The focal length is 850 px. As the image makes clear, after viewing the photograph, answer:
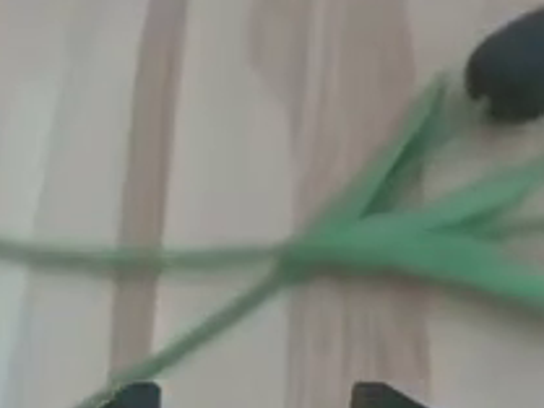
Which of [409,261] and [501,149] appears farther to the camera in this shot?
[501,149]

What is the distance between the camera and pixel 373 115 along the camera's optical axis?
1.049 ft

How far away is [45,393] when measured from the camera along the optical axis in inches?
9.98

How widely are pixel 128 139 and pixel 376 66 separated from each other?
0.099 meters

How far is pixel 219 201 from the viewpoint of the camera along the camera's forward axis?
29.4 centimetres

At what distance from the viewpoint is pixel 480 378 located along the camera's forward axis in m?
0.278

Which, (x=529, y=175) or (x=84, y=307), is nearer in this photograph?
(x=84, y=307)

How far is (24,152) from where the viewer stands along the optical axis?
291 millimetres

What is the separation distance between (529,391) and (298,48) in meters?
0.149

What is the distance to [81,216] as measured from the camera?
283 mm

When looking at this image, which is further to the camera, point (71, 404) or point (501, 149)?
point (501, 149)

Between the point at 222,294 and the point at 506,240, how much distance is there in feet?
0.332

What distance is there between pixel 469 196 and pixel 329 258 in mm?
55

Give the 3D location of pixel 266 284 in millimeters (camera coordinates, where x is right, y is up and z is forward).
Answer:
(-2, -27, 281)

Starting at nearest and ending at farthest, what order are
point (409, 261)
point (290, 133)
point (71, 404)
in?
point (71, 404)
point (409, 261)
point (290, 133)

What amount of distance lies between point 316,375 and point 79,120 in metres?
0.123

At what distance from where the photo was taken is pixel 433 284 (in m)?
0.291

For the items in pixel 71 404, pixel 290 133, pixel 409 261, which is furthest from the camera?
pixel 290 133

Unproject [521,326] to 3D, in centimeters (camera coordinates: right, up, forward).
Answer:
(8.2, -4.1, 28.8)

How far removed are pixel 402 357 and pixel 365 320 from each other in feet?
0.054

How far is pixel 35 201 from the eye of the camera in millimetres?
283

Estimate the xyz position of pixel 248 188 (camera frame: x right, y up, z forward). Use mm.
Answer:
(-9, 5, 297)

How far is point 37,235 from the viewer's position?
0.278 metres
